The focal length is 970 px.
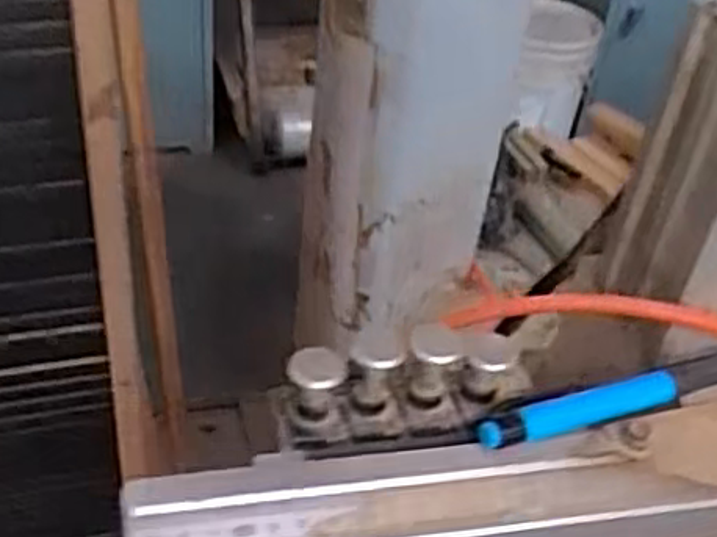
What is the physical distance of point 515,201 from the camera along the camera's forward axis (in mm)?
1099

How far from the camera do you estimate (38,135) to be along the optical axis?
24.87 inches

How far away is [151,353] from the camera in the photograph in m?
0.86

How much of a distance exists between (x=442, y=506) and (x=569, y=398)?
6.2cm

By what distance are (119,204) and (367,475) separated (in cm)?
45.3

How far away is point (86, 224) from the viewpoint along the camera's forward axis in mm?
688

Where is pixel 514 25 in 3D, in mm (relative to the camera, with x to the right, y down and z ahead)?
(145, -224, 972)

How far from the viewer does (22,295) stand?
0.70 m

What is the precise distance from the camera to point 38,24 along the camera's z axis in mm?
588

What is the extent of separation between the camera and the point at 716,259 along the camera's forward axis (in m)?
0.36

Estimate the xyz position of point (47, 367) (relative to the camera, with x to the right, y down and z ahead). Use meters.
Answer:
(-0.242, 0.077, 0.743)

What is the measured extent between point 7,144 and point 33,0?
3.87 inches

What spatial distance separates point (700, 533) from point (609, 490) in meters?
0.05

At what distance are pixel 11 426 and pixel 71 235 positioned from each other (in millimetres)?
192

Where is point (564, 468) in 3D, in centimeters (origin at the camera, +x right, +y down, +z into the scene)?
(7.3, 7.1, 34.3)

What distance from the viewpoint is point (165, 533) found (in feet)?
1.02

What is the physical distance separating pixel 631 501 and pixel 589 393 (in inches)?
1.63

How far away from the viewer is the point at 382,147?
0.97 metres
